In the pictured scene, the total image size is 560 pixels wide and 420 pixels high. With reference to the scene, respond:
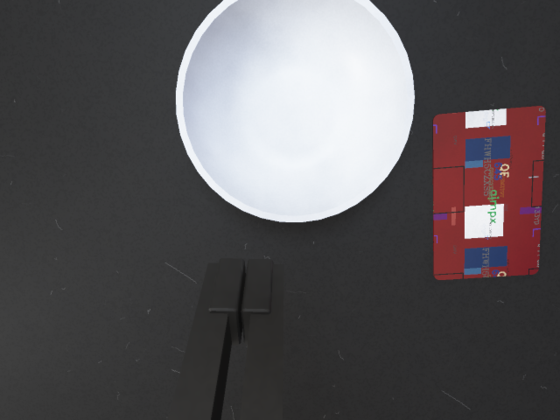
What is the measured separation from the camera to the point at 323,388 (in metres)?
0.19

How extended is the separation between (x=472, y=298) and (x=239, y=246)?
0.13 metres

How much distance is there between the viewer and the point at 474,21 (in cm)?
15.9

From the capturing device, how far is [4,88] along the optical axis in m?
0.17

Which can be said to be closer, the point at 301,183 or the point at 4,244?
the point at 301,183

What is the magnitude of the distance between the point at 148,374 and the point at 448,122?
21.3cm

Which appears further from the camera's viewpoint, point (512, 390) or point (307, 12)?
point (512, 390)

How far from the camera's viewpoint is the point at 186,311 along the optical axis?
0.615 feet

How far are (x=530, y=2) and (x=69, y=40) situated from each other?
0.22 m

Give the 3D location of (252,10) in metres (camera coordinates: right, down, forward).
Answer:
(-0.012, -0.085, 0.142)

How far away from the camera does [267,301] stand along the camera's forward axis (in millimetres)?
86

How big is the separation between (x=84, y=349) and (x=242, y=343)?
0.09m

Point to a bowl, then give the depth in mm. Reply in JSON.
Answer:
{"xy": [295, 104], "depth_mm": 164}

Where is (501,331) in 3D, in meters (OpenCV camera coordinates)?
(0.121, 0.066, 0.183)

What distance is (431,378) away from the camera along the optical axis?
0.620 ft

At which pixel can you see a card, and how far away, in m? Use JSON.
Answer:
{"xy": [487, 192], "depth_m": 0.171}

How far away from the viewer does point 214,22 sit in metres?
0.14

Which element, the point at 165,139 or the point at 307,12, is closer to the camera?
the point at 307,12

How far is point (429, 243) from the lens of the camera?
177 mm
